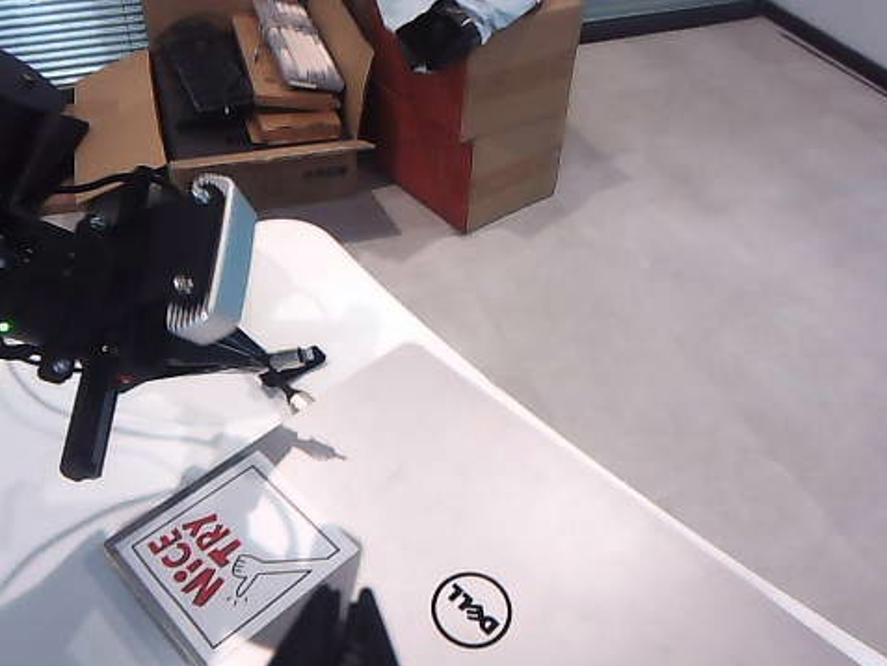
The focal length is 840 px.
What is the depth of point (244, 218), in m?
0.375
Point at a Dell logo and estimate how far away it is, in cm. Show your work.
Location: (473, 605)
Opposite edges: (432, 611), (510, 611)
Size in pixels = 510 − 432 = 78 px
Real size ≈ 3.9 cm
Distance = focal length × real size ÷ size in pixels = 840 × 3.9 ÷ 78 = 42.0 cm
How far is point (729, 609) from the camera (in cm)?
42.6
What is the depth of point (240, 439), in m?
0.519
